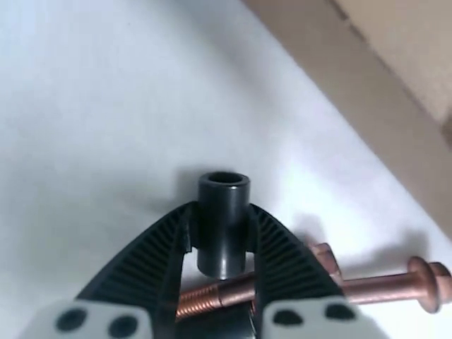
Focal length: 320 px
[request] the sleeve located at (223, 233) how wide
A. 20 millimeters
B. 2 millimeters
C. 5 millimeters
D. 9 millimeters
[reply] A
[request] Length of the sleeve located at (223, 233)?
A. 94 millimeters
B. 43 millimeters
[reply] B
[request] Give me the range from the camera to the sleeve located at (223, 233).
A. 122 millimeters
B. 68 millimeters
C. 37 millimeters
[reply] A
